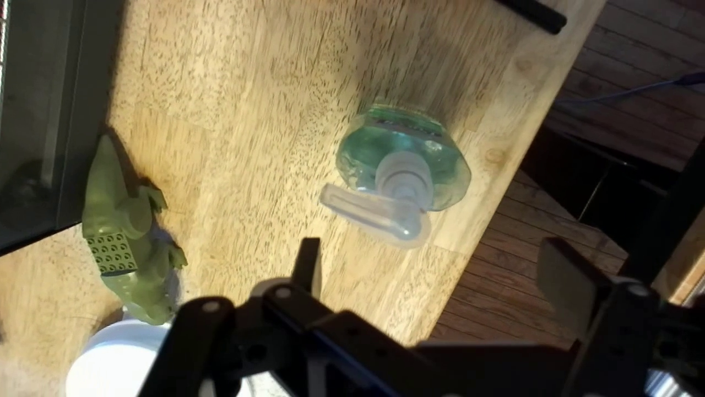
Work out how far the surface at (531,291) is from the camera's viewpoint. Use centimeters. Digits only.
135.3

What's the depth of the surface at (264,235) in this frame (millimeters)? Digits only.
347

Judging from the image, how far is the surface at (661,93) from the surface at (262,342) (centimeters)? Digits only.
133.1

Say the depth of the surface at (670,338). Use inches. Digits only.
4.4

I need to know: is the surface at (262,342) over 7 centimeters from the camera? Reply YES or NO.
YES.

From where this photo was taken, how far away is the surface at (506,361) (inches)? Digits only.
3.5

